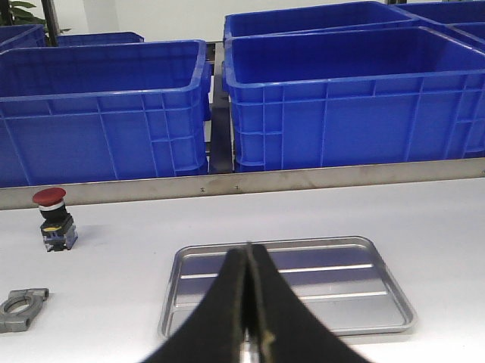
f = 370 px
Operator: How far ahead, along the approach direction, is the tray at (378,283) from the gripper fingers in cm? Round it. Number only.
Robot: 24
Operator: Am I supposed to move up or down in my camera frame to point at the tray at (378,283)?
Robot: down
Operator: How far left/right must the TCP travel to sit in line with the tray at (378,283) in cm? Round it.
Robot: right: 14
